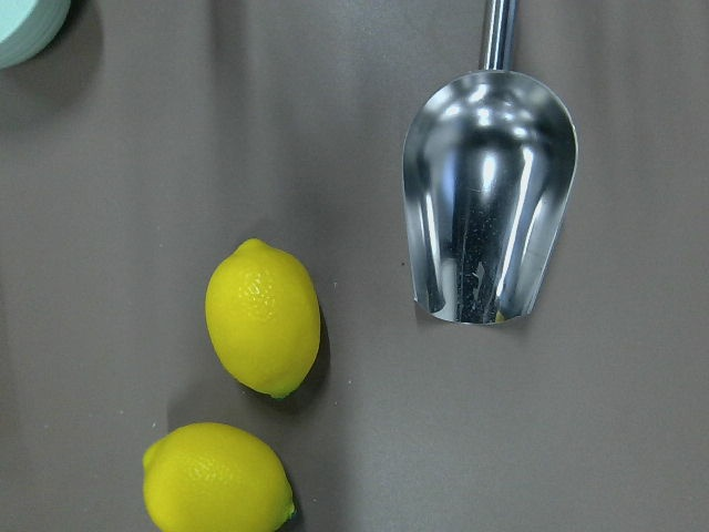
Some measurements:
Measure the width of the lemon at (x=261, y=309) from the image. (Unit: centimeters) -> roughly 7.0 centimeters
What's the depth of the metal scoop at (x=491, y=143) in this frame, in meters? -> 0.287 meters.
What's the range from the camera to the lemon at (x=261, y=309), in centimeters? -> Roughly 27.6 centimeters.
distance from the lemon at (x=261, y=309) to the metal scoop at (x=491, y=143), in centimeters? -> It comes to 15.7 centimeters.
